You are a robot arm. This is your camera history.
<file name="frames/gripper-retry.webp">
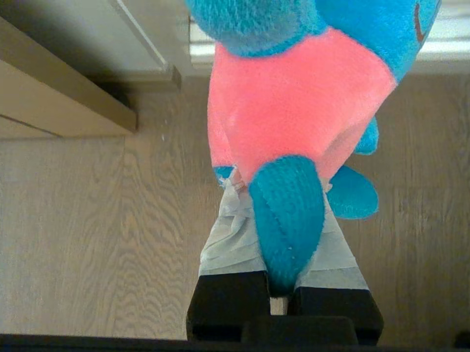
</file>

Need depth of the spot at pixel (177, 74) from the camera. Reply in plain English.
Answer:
The distance between the camera and the spot at pixel (177, 74) comes out to 62.5 cm.
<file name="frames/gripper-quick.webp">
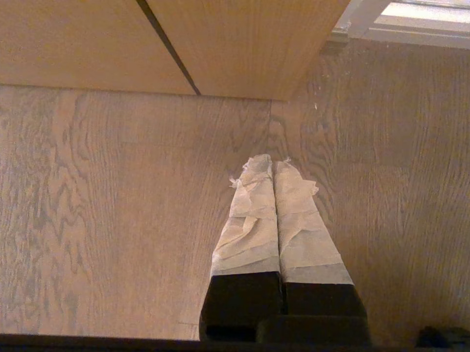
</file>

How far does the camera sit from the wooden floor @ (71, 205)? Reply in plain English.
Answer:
The wooden floor @ (71, 205) appears at a camera distance of 58.5 cm.
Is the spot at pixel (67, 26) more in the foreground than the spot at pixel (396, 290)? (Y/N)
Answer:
Y
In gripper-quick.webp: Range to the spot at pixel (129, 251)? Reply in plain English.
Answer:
The scene depth at the spot at pixel (129, 251) is 58.5 cm.
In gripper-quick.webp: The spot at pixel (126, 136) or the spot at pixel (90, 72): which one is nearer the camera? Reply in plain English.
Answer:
The nearer to the camera, of the spot at pixel (126, 136) and the spot at pixel (90, 72), is the spot at pixel (90, 72).
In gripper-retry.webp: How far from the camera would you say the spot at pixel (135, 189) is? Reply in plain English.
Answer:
Along the camera's viewing axis, the spot at pixel (135, 189) is 64.1 cm out.
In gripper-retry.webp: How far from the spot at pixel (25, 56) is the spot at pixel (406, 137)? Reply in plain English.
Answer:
Straight-line distance, the spot at pixel (406, 137) to the spot at pixel (25, 56): 61.0 cm.
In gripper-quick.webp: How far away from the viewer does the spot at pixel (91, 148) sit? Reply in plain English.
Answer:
The spot at pixel (91, 148) is at a depth of 58.2 cm.
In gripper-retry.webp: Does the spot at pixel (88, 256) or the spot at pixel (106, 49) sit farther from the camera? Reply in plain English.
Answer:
Of the spot at pixel (88, 256) and the spot at pixel (106, 49), the more remote from the camera is the spot at pixel (88, 256).
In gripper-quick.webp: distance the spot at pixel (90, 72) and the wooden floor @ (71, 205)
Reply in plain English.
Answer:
Straight-line distance, the spot at pixel (90, 72) to the wooden floor @ (71, 205): 25.8 cm.
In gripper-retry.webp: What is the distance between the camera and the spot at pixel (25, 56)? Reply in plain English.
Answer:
The distance between the camera and the spot at pixel (25, 56) comes out to 34.6 cm.
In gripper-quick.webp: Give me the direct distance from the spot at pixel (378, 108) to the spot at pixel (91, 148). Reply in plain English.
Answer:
The vector from the spot at pixel (378, 108) to the spot at pixel (91, 148) has a length of 52.3 cm.
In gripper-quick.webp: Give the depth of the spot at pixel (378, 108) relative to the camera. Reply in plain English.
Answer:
Measured from the camera, the spot at pixel (378, 108) is 56.7 cm away.
